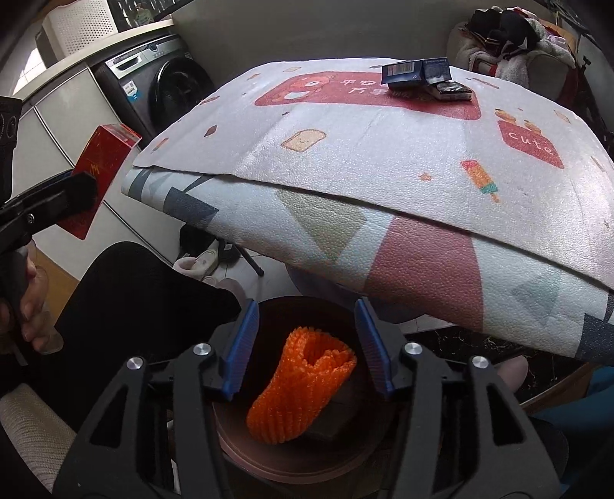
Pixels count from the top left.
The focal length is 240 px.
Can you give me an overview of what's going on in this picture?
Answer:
A gripper's two jaws point down at a round container with a bright orange, bumpy-textured item in it, next to a table covered with patterned cloths. On the left, a hand holds another dark device with a red box at its end. A front-loading machine and a pile of clothes or fabric are in the background.
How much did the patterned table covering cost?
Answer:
I can't tell its price from the photo.
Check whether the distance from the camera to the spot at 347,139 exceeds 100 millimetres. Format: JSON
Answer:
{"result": true}
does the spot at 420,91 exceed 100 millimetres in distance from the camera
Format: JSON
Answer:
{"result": true}
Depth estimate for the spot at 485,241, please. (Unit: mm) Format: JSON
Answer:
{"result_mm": 128}
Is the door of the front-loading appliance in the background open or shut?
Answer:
It looks shut.
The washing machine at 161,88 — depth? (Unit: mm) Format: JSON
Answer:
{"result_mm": 643}
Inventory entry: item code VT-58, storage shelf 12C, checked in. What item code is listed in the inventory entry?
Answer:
The item code listed is VT-58.
